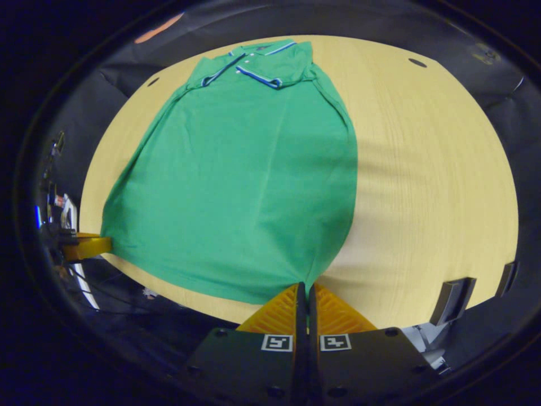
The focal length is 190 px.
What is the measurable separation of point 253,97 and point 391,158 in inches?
8.57

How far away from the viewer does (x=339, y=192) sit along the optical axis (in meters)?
0.176

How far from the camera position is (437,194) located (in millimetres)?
147

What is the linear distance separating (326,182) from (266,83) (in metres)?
0.210

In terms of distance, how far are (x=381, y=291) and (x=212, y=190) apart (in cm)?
23.0

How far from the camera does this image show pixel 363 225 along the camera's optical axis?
16.5 centimetres

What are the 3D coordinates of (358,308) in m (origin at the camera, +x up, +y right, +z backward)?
(-0.129, 0.088, -0.147)

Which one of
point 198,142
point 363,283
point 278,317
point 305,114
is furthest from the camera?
point 198,142

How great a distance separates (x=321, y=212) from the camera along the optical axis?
0.176m

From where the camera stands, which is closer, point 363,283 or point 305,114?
point 363,283

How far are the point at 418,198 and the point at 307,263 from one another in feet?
0.488

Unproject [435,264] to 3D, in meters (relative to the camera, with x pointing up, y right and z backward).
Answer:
(-0.081, 0.184, -0.131)

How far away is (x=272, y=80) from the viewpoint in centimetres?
22.0

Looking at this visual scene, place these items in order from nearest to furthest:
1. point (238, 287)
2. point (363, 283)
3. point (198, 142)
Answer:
point (363, 283) → point (238, 287) → point (198, 142)

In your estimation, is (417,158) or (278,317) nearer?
(278,317)

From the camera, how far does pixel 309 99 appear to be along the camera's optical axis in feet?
0.687

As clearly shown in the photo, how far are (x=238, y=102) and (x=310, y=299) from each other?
0.947 feet

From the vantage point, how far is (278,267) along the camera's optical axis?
171 millimetres

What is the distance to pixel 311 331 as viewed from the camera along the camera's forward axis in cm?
7.2

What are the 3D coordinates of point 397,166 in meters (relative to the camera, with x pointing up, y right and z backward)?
(0.050, 0.142, -0.167)

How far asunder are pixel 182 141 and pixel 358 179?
248 mm

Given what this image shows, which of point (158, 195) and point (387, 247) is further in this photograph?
point (158, 195)

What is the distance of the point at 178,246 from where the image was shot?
20.3 cm
